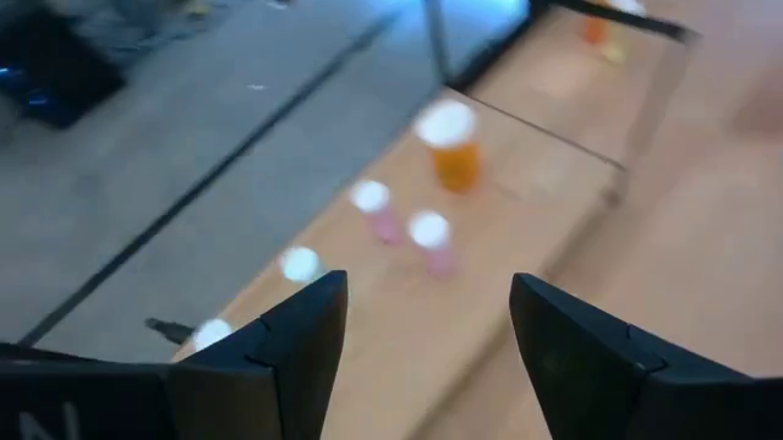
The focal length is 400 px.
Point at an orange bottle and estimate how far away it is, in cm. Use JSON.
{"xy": [447, 121], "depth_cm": 31.5}
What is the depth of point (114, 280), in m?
1.529
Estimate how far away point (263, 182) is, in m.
1.608
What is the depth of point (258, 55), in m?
2.069
